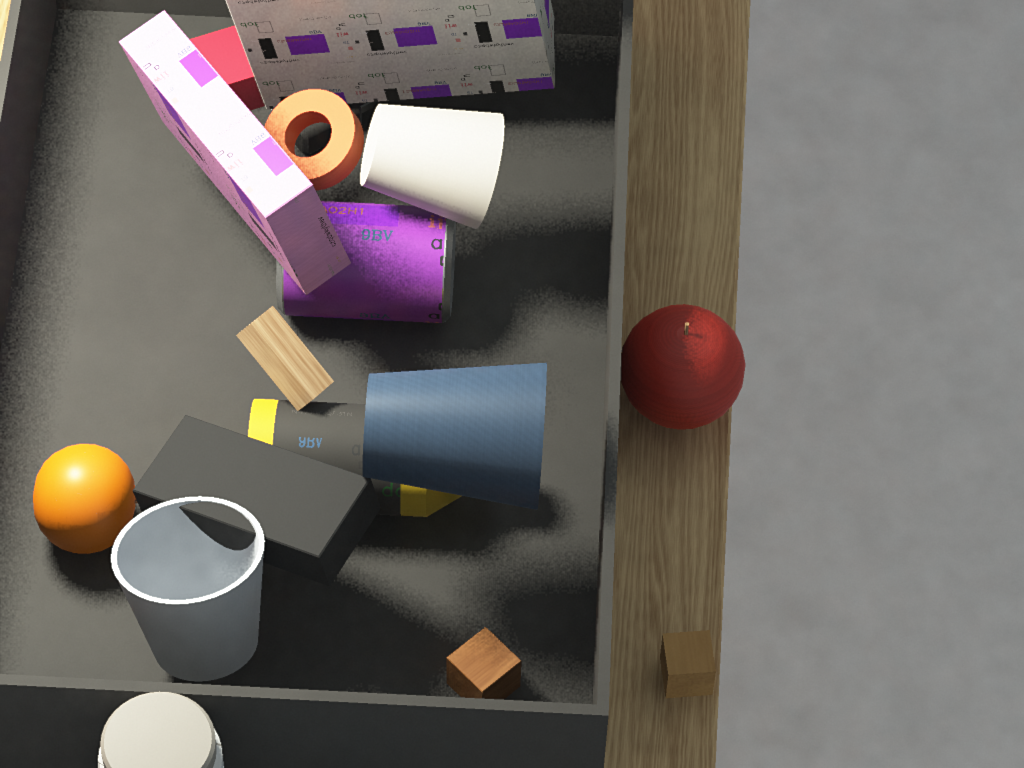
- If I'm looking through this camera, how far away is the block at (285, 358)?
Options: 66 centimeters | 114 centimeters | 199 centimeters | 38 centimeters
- 199 centimeters
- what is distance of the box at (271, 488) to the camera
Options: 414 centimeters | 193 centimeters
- 193 centimeters
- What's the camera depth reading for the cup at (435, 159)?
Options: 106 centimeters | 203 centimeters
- 203 centimeters
